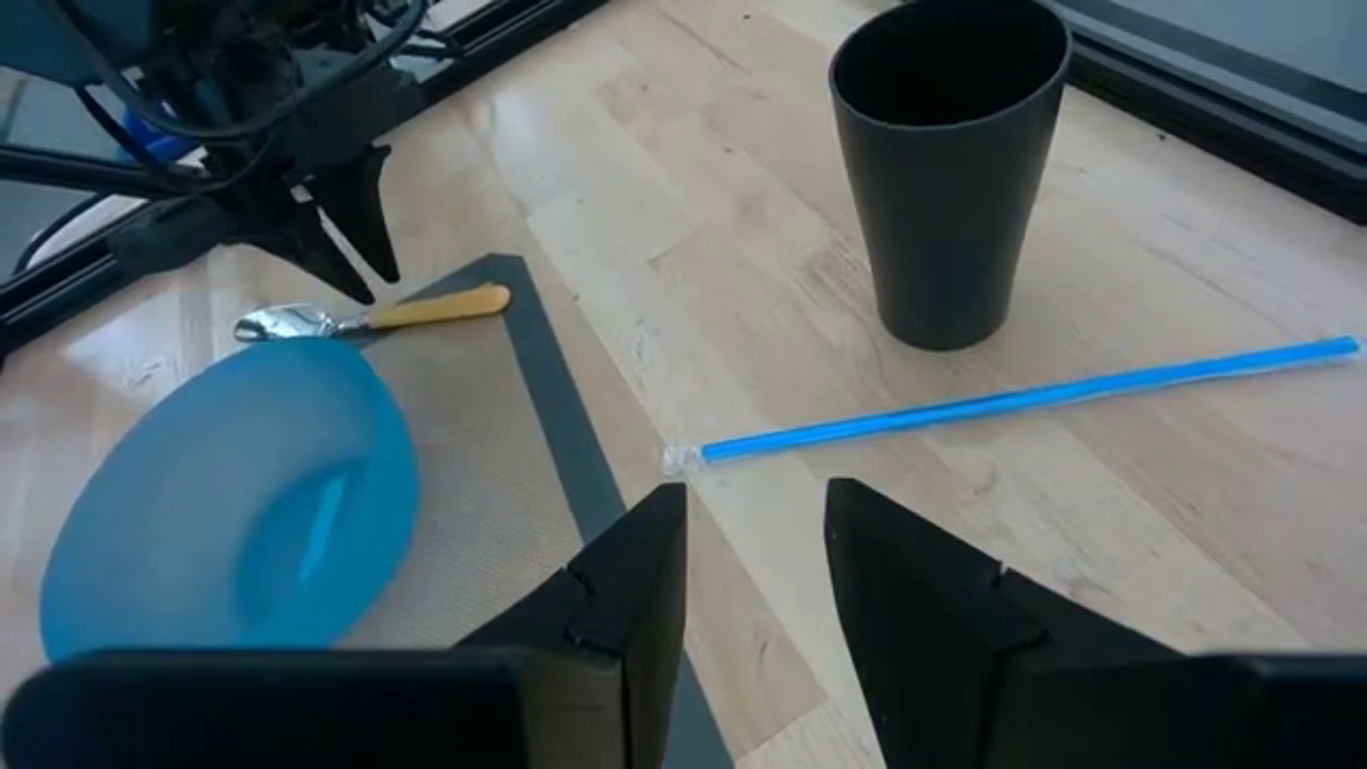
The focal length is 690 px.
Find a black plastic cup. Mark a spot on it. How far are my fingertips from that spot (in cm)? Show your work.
Where the fingertips would meet: pixel (753, 506), depth ~ 10.9 cm
Black plastic cup: pixel (951, 67), depth ~ 26.4 cm
Ahead = object depth - fingertip depth = 26.4 - 10.9 = 15.5 cm
Right of the fingertips ~ 9.1 cm
Down from the fingertips ~ -14.2 cm
Straight-line distance = sqrt(ahead**2 + right**2 + down**2) = sqrt(15.5**2 + 9.1**2 + (-14.2)**2) = 22.9 cm
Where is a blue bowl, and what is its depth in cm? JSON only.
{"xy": [236, 537], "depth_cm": 36.6}
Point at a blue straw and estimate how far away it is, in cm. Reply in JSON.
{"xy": [1327, 351], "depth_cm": 26.3}
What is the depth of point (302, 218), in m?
0.357
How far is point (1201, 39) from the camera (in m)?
0.353
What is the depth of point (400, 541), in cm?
31.3
